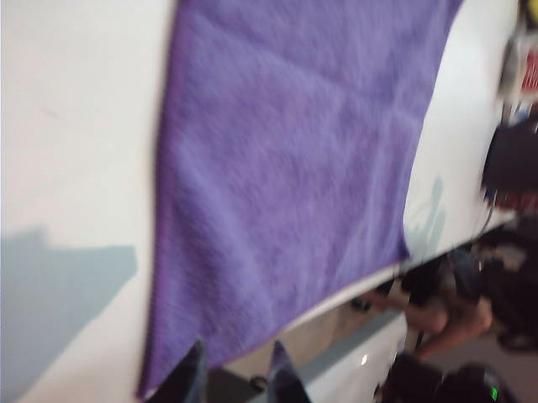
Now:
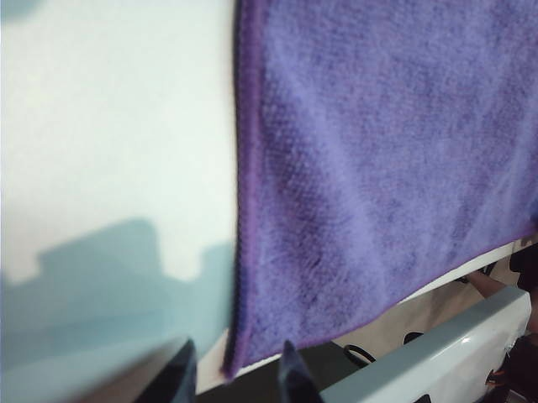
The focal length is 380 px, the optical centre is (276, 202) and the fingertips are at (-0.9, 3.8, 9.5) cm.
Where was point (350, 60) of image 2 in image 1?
[237, 156]
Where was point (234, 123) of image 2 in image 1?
[153, 207]
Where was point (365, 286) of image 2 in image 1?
[255, 316]
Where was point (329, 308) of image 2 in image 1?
[226, 336]
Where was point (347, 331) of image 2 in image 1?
[242, 355]
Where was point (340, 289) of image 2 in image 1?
[235, 320]
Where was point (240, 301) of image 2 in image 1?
[152, 334]
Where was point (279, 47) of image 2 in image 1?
[187, 154]
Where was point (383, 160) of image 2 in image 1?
[266, 221]
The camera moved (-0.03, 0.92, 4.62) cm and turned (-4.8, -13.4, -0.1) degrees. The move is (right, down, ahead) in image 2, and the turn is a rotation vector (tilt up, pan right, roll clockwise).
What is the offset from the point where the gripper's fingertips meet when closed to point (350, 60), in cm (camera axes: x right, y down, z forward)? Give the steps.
Same point in image 1: (237, 156)
Lens distortion: small
Corrected for the turn = (237, 156) rotated by (4.8, 13.4, 0.1) degrees = (327, 123)
Parallax in y = 123 - 60 = 63 px
Pixels from centre = 123 - 202 = -79 px
Depth = (focal length * move down - pixels from centre * move ahead) / parallax = (380 * 0.92 - (-79) * 4.62) / 63 = (349.6 - (-364.98)) / 63 = 714.58 / 63 = 11.3 cm
Right of the camera = (x - centre x) * depth / focal length = (350 - 276) * 11.3 / 380 = 2.2 cm
Down from the camera = (y - centre y) * depth / focal length = (60 - 202) * 11.3 / 380 = -4.2 cm
Offset = (right, down, depth) - fingertips = (2.2, -4.2, 11.3) - (-0.9, 3.8, 9.5) = (3.1, -8.0, 1.8) cm
Between the fingers? no
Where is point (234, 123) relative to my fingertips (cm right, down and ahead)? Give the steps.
Same point in image 1: (153, 207)
Lens distortion: small
Corrected for the turn = (153, 207) rotated by (4.8, 13.4, 0.1) degrees = (246, 175)
Parallax in y = 175 - 123 = 52 px
Pixels from centre = 175 - 202 = -27 px
Depth = (focal length * move down - pixels from centre * move ahead) / parallax = (380 * 0.92 - (-27) * 4.62) / 52 = (349.6 - (-124.74)) / 52 = 474.34 / 52 = 9.1 cm
Right of the camera = (x - centre x) * depth / focal length = (234 - 276) * 9.1 / 380 = -1.0 cm
Down from the camera = (y - centre y) * depth / focal length = (123 - 202) * 9.1 / 380 = -1.9 cm
Offset = (right, down, depth) - fingertips = (-1.0, -1.9, 9.1) - (-0.9, 3.8, 9.5) = (-0.1, -5.7, -0.4) cm
Between the fingers? no
